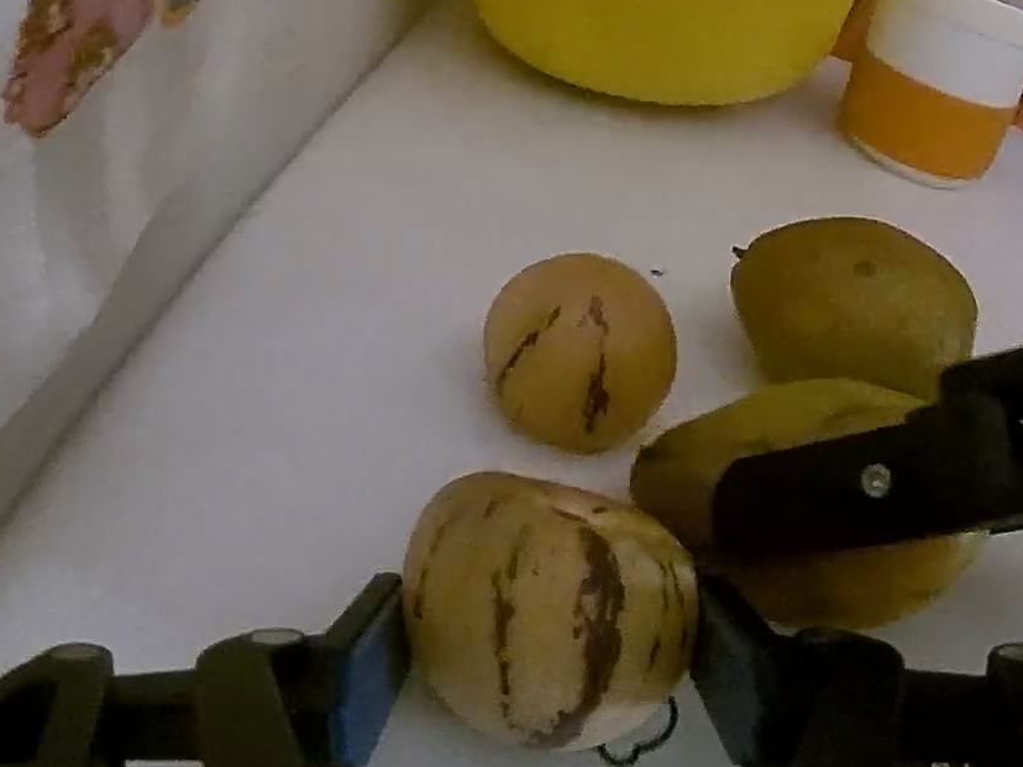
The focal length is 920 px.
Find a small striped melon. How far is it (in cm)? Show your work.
Pixel: (580, 353)
Edge pixels: (579, 253), (579, 455)
Size in pixels = 455 - 253 = 202 px
Actual size ≈ 4.6 cm
Depth = focal length × actual size / size in pixels = 920 × 4.6 / 202 = 21.0 cm
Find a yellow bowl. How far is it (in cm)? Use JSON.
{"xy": [654, 14], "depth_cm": 31.5}
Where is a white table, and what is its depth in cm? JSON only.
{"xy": [320, 310], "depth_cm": 23.9}
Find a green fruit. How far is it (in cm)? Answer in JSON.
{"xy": [851, 304], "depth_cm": 21.4}
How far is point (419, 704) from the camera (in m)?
0.159
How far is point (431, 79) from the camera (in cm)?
36.1
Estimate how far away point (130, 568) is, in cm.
16.7
